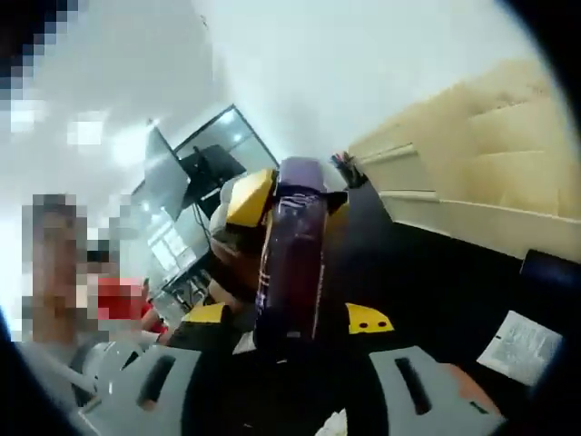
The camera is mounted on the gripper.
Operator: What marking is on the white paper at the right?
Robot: It has a faint grey printed pattern that can't be read clearly.
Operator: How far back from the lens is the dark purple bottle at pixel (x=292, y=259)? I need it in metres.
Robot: about 0.089 m
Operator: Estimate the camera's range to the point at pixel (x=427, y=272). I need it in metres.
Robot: about 0.157 m
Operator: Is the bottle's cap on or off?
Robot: On
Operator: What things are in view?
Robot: A purple bottle, a robot gripper with grey and yellow parts, a dark table, a tan panel, a white printed paper, monitors and a person.
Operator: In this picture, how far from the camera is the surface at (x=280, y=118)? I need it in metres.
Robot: about 1.201 m
